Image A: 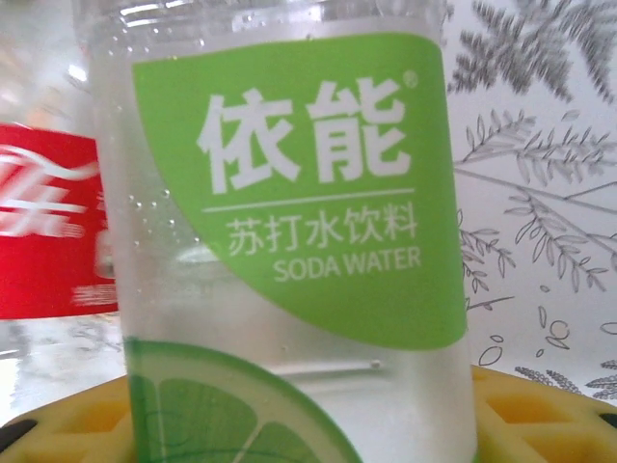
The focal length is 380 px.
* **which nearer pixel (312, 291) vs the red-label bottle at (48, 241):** Pixel (312, 291).
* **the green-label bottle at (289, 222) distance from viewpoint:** 5.4 centimetres.
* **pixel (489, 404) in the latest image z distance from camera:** 6.8 centimetres.
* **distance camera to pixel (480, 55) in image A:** 13.2 centimetres.
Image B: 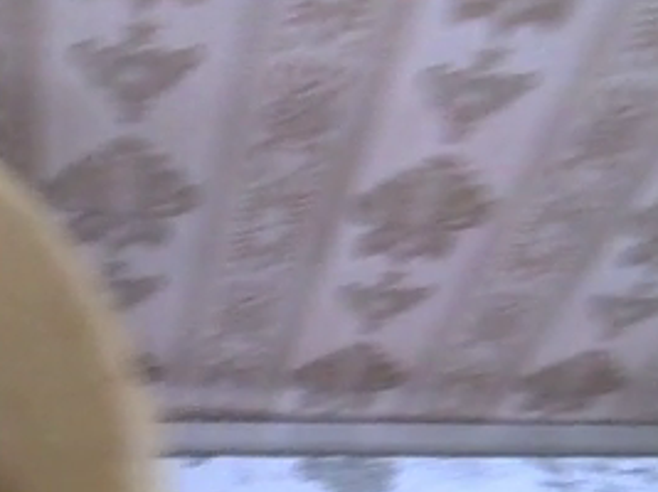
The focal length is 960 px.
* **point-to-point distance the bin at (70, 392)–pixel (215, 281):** 26.0 centimetres.
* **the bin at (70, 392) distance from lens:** 22.1 centimetres.
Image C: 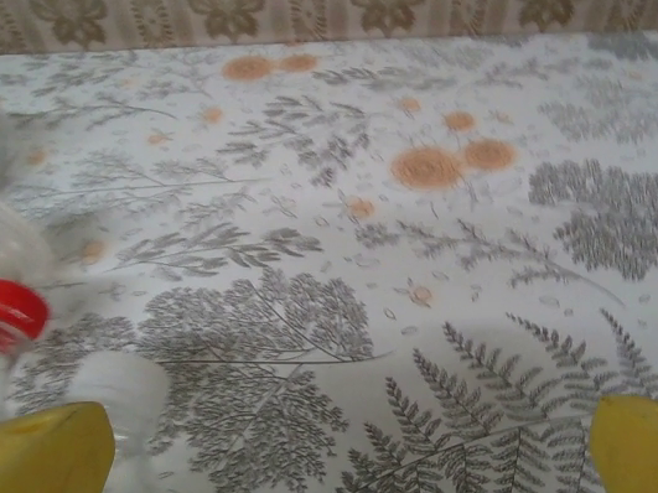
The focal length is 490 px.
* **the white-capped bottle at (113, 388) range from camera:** 16.5 centimetres.
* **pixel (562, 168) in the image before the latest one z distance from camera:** 46.3 centimetres.
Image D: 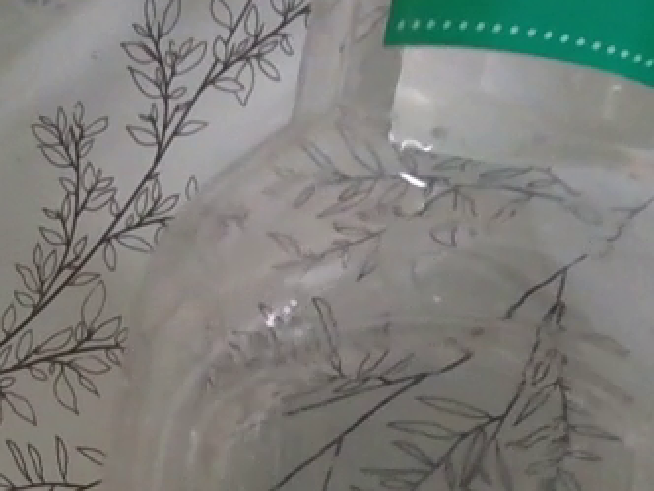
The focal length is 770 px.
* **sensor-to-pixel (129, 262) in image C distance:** 25.4 centimetres.
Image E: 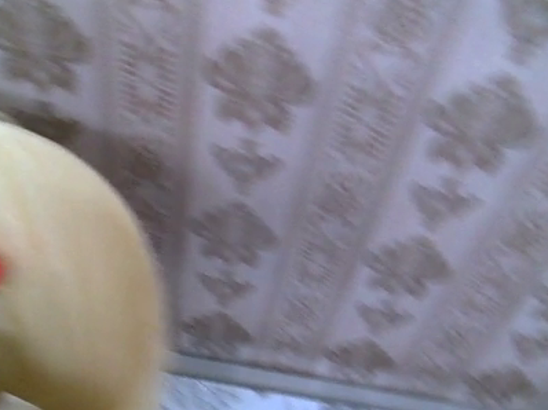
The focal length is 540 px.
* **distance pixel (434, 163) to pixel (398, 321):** 17.1 centimetres.
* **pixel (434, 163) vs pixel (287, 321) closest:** Pixel (434, 163).
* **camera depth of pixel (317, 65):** 32.8 centimetres.
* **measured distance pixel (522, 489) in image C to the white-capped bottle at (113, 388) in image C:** 14.6 centimetres.
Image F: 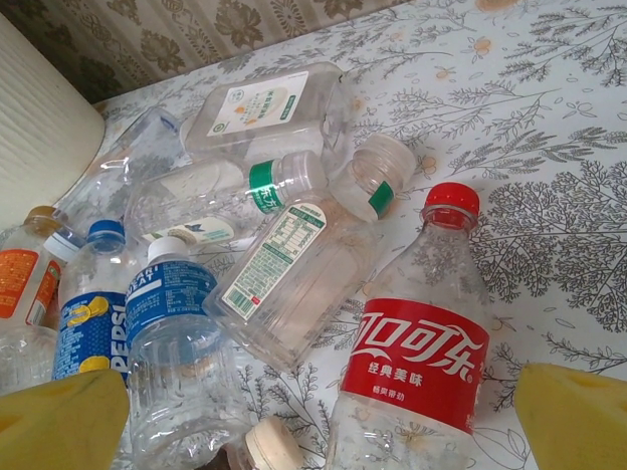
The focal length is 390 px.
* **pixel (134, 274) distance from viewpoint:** 35.5 centimetres.
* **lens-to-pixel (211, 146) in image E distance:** 37.3 centimetres.
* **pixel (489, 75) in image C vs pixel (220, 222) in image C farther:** Pixel (489, 75) in image C.
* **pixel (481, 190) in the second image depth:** 46.5 centimetres.
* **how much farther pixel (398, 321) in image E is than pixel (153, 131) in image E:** 10.6 centimetres.
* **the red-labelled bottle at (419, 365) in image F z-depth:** 16.3 centimetres.
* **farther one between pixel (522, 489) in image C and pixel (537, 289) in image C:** Pixel (537, 289) in image C.
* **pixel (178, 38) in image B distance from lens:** 37.3 centimetres.
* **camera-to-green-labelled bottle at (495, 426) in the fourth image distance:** 10.9 centimetres.
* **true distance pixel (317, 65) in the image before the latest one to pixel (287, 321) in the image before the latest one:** 25.1 centimetres.
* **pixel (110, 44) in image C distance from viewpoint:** 45.3 centimetres.
